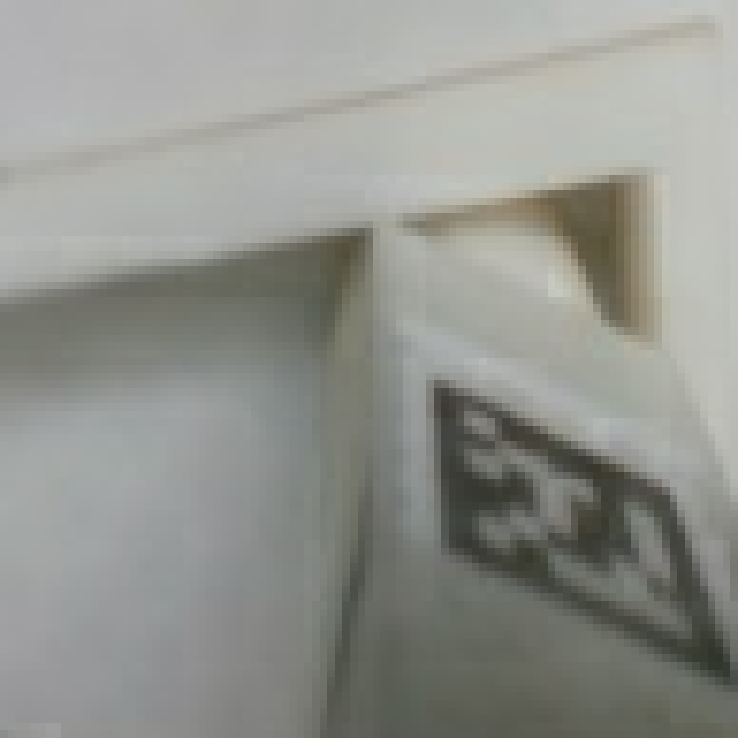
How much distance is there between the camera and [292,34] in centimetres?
11.2

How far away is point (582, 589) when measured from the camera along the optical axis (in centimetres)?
8.0

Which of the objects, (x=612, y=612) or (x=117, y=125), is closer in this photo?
(x=612, y=612)

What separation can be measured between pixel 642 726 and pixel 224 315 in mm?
82

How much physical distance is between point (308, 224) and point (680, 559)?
0.043 metres

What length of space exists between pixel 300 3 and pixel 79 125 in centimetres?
2.2

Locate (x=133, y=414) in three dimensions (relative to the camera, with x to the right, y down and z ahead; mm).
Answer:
(-28, 3, 146)

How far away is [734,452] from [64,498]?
7.9cm

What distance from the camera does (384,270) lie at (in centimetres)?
10.9

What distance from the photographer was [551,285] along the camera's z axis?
4.67 inches

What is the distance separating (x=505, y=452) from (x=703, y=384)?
0.114 feet

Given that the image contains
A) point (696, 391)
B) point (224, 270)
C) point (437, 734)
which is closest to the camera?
point (437, 734)

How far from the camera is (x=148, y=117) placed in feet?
0.371

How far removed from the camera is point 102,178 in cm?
11.4

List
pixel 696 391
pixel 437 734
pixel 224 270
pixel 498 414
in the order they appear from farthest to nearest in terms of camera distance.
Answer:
pixel 224 270
pixel 696 391
pixel 498 414
pixel 437 734

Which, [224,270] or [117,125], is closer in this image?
[117,125]

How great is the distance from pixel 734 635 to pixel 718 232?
38 millimetres

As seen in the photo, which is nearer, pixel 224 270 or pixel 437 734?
pixel 437 734

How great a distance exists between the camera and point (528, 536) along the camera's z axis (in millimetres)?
83

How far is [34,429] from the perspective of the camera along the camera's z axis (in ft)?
0.479

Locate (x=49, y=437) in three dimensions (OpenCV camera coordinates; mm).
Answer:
(-38, 4, 146)

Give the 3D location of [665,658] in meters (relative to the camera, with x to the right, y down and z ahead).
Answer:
(0.019, 0.010, 0.077)

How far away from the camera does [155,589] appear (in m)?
0.150
